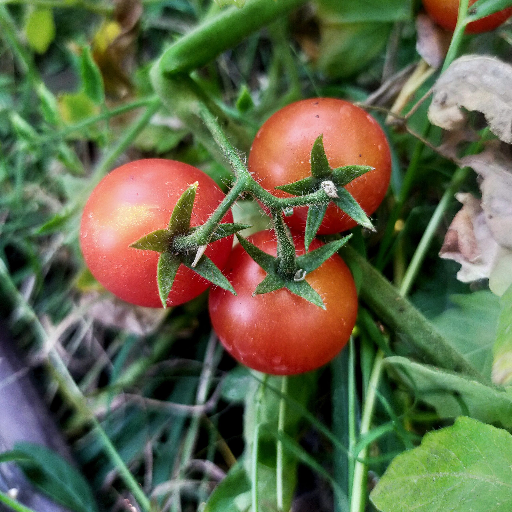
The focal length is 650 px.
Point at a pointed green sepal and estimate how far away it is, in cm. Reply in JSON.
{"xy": [166, 274], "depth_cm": 12.1}
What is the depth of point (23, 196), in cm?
21.6
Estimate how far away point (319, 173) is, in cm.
12.5
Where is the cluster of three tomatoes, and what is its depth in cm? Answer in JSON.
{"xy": [247, 313], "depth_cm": 13.7}
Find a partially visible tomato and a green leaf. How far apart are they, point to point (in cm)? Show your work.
Partially visible tomato: pixel (142, 216), depth ≈ 13.1 cm
Green leaf: pixel (472, 326), depth ≈ 15.4 cm
Offset in the image plane ≈ 7.8 cm
Depth offset = 15.4 - 13.1 = 2.3 cm
Total distance = sqrt(offset in the image plane^2 + depth offset^2) = sqrt(7.8^2 + 2.3^2) = 8.1 cm
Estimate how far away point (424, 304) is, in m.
0.168
